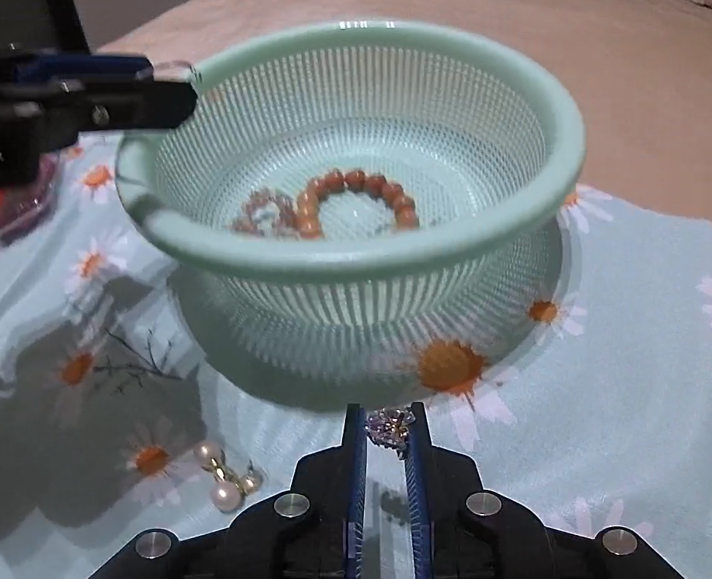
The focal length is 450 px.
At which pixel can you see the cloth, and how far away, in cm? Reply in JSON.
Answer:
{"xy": [707, 404], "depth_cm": 14.5}

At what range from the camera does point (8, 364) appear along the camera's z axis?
198 millimetres

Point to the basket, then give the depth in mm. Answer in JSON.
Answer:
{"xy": [566, 142], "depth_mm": 155}

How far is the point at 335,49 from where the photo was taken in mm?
253

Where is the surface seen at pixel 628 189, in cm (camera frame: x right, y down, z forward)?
(16.7, -6.3, 23.7)

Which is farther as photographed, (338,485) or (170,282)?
(170,282)

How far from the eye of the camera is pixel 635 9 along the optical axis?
1.857ft

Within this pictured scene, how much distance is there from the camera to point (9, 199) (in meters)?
0.28

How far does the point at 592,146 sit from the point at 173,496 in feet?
1.04

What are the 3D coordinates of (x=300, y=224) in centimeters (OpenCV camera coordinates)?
(-2.9, -3.4, 23.1)

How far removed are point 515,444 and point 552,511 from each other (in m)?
0.03

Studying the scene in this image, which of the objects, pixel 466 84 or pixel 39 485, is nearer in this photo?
pixel 39 485

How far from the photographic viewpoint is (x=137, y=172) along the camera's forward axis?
0.16m

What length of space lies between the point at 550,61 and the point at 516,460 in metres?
0.38

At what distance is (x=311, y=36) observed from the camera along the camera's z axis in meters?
0.25

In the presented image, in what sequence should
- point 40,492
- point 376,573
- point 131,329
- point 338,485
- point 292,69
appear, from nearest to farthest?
point 338,485, point 376,573, point 40,492, point 131,329, point 292,69

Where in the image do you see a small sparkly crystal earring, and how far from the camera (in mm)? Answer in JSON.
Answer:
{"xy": [388, 428], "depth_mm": 121}

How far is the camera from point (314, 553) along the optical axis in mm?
66

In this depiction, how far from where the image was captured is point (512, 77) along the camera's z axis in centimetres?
20.8

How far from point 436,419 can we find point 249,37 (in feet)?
1.70
